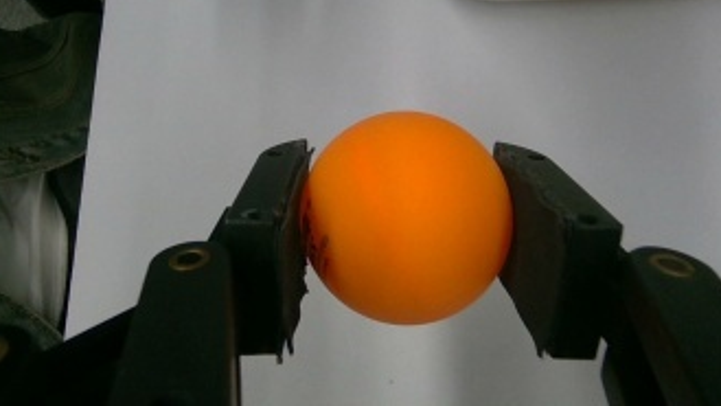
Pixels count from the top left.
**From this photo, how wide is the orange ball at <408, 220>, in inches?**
1.3 inches

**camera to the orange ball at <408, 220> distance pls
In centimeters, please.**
6.6 centimeters

